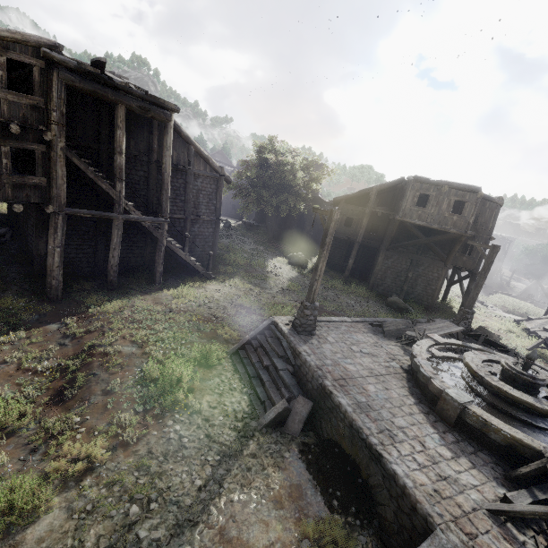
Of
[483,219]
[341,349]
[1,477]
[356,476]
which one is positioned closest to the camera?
[1,477]

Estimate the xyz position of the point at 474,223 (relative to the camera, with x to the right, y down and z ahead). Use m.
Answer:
(15.39, -3.88, 21.88)

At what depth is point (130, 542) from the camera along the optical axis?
5.16 m

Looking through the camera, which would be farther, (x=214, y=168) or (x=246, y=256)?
(x=246, y=256)

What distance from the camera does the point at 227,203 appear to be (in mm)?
50940

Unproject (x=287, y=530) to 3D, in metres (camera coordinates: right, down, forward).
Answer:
(0.29, 5.32, 5.85)

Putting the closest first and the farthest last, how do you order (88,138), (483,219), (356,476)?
(356,476)
(88,138)
(483,219)

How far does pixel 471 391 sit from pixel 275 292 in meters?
12.6

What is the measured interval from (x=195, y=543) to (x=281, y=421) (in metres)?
3.58

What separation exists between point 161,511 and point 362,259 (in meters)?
26.9

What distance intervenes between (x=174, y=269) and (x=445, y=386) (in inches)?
640

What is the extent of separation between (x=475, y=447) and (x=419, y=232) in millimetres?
17517

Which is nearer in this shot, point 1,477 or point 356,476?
point 1,477

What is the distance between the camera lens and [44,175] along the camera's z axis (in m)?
11.6

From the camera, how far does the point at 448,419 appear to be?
776 centimetres

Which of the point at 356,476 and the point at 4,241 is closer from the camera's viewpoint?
the point at 356,476

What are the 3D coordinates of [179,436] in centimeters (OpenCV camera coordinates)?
(-246, 424, 744)

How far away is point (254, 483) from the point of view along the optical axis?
667cm

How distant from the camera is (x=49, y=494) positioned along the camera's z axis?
5587 mm

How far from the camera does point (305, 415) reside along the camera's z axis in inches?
329

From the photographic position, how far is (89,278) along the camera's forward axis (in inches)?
603

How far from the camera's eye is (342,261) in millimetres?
29870

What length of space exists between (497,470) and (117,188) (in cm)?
1657
